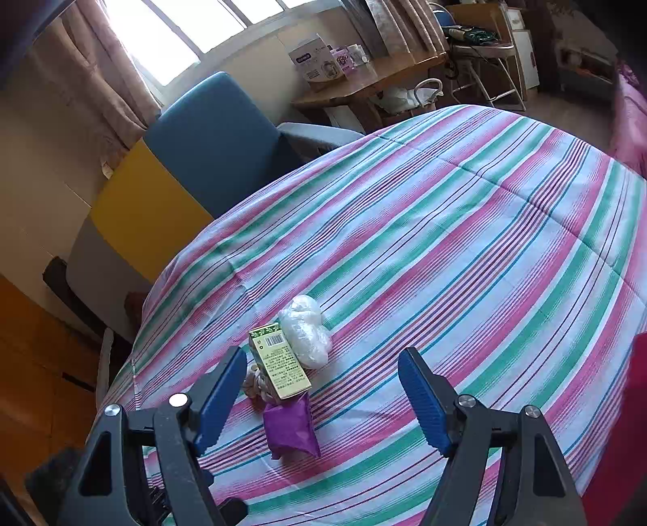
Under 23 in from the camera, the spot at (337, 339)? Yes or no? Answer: Yes.
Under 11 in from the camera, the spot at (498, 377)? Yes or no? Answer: Yes.
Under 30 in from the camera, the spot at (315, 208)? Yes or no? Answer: Yes.
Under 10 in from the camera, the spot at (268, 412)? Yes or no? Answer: Yes.
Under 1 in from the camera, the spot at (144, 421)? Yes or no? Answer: No.
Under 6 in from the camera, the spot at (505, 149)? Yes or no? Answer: No.
